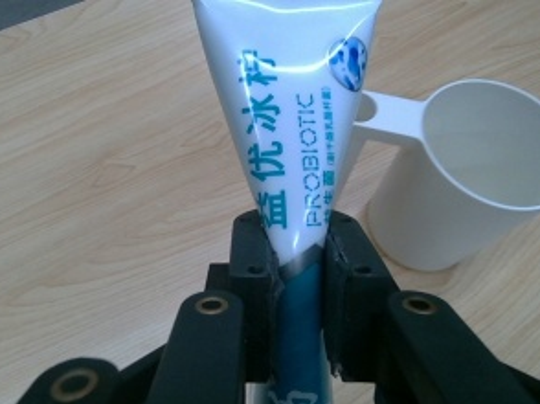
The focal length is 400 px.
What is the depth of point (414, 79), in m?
0.33
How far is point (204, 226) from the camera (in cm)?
27.0
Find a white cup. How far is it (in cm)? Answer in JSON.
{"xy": [471, 175], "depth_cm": 25.0}
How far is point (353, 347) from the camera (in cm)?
8.1
